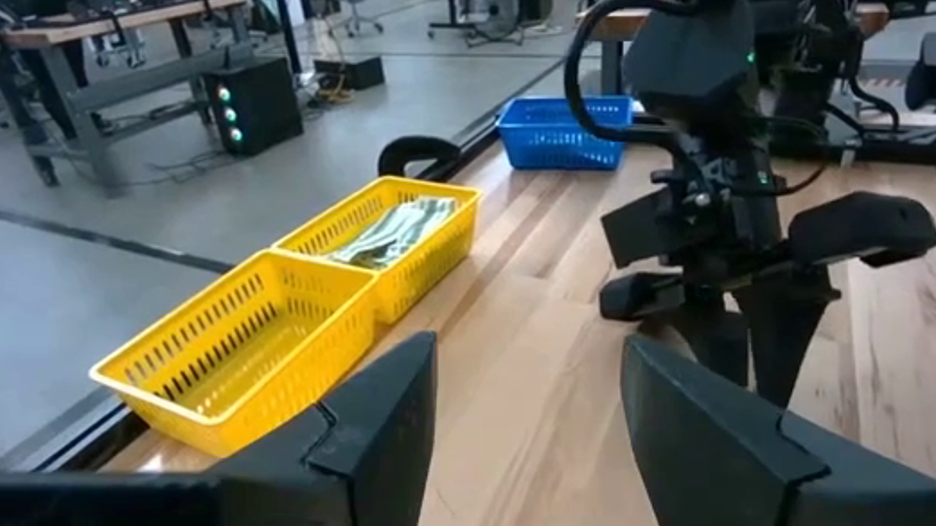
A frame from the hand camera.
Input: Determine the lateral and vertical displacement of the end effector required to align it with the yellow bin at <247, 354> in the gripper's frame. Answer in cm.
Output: The in-plane displacement from the gripper axis to the yellow bin at <247, 354> amounts to 18.7 cm to the left and 15.1 cm down.
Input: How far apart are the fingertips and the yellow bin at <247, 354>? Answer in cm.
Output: The yellow bin at <247, 354> lies roughly 37.5 cm from the fingertips.
